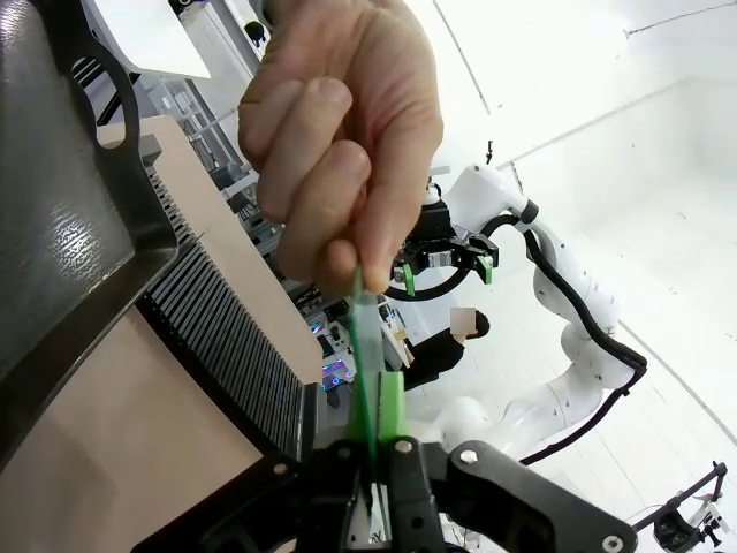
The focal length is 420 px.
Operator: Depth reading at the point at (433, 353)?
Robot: 3.02 meters.
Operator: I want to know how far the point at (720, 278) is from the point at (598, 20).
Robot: 2.95 meters.
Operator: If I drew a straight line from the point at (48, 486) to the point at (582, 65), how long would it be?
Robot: 4.90 meters.
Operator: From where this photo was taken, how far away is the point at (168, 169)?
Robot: 0.56 meters.
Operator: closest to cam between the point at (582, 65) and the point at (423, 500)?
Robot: The point at (423, 500).
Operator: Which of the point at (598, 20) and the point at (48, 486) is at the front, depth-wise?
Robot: The point at (48, 486).
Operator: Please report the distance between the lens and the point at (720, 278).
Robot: 3.03 meters.
